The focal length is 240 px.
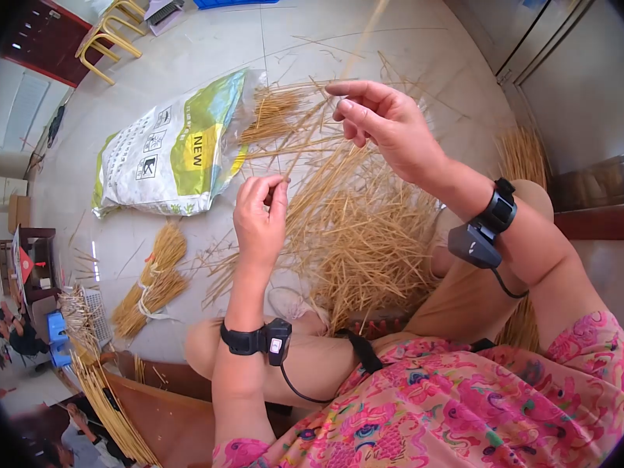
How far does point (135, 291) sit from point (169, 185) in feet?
1.724

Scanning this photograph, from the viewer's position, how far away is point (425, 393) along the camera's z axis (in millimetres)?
209

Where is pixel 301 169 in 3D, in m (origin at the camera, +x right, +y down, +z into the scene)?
(-0.033, -0.205, 0.743)

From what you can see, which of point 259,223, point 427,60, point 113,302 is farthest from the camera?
point 113,302

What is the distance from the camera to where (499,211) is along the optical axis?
0.632ft

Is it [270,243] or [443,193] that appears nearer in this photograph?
[443,193]

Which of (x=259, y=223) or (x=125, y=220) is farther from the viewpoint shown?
(x=125, y=220)

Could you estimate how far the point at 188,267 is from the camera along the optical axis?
2.655ft

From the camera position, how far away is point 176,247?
77.3 cm

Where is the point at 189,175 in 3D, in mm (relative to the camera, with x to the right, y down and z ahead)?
(-418, -194, 722)

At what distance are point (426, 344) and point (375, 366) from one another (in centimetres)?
10.0

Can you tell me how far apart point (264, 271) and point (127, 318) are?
1.006m

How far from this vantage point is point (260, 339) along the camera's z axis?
30.9cm

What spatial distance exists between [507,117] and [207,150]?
1063 millimetres

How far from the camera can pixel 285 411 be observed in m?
0.615

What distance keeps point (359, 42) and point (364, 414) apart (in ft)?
3.523

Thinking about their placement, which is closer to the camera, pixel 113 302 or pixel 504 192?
pixel 504 192

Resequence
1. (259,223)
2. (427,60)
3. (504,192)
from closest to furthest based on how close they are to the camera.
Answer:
(504,192) < (259,223) < (427,60)

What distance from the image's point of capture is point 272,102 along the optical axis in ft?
2.463

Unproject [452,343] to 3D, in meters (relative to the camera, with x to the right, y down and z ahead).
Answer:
(0.248, 0.199, 0.344)

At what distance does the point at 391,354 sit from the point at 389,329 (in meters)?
0.178

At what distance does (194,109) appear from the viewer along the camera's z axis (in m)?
0.707

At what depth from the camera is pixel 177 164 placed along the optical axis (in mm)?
718
